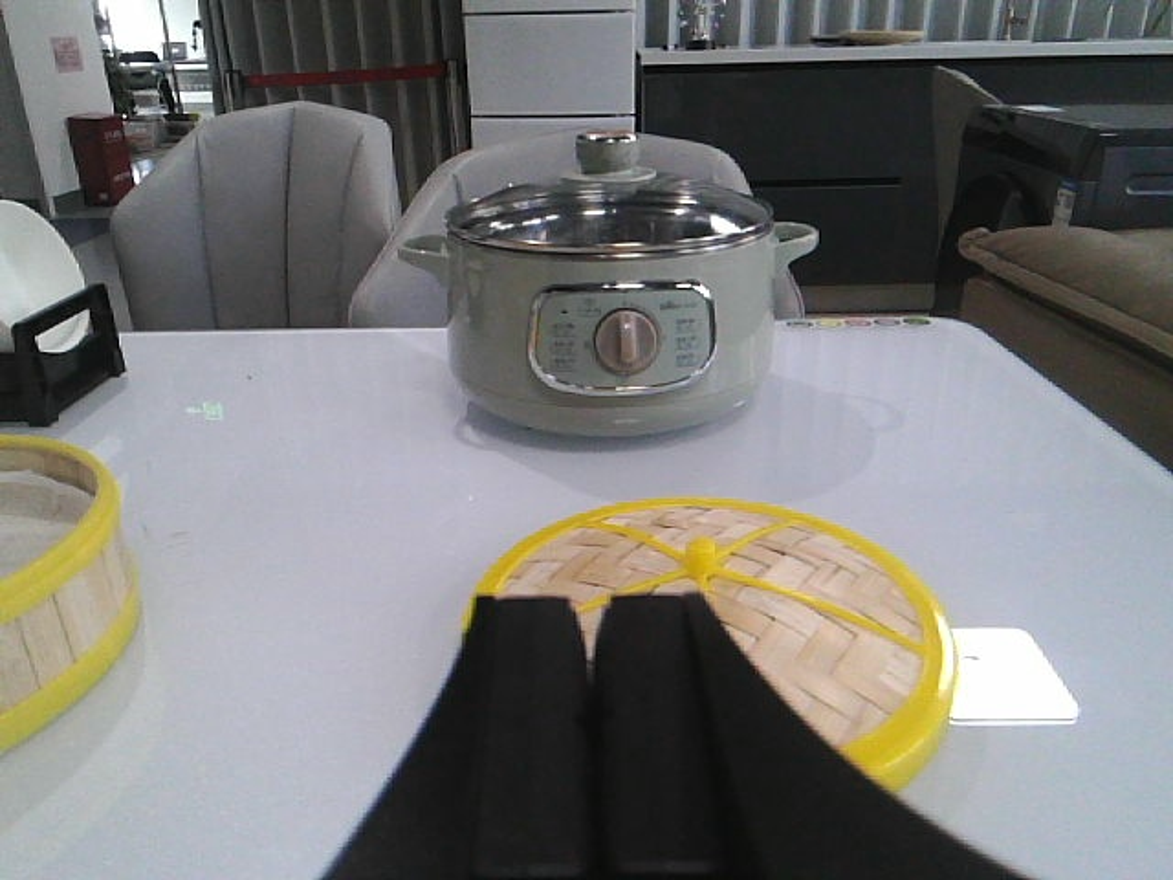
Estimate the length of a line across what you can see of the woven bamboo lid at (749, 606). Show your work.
Physical span ~ 20.8 cm
Endpoints: (558, 523), (951, 694)
Span in the image = sqrt((951 - 558)**2 + (694 - 523)**2) = 429 px
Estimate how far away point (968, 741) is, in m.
0.364
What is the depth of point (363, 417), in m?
0.682
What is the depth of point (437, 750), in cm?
8.4
